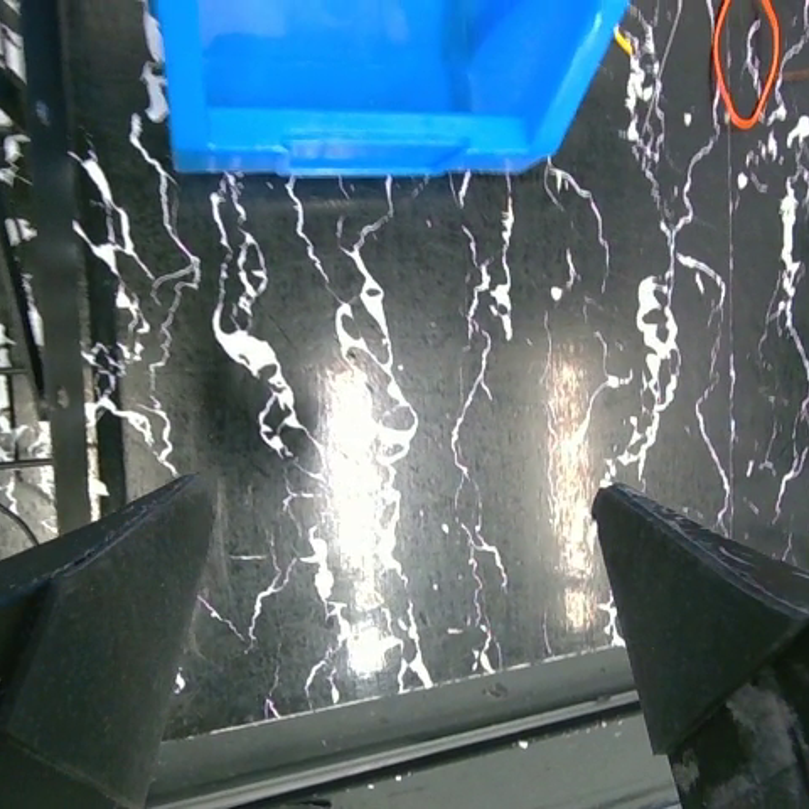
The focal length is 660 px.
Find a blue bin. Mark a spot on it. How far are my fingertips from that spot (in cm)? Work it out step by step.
Where the fingertips would meet: at (408, 496), depth ≈ 14.9 cm
Blue bin: at (304, 88), depth ≈ 29.1 cm
Forward = object depth - fingertip depth = 29.1 - 14.9 = 14.2 cm
Right of the fingertips ≈ -4.8 cm
Down from the fingertips ≈ -16.3 cm
Total distance = √(forward² + right² + down²) = √(14.2² + (-4.8)² + (-16.3)²) = 22.1 cm
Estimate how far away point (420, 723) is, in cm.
33.7
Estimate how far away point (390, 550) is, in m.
0.322
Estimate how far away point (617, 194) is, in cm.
34.7
